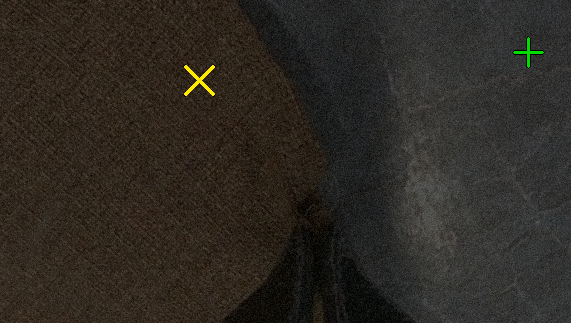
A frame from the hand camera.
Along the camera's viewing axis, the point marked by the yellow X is 14.1 cm out.
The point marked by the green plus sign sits 13.8 cm from the camera.
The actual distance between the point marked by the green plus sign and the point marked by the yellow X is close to 7.6 cm.
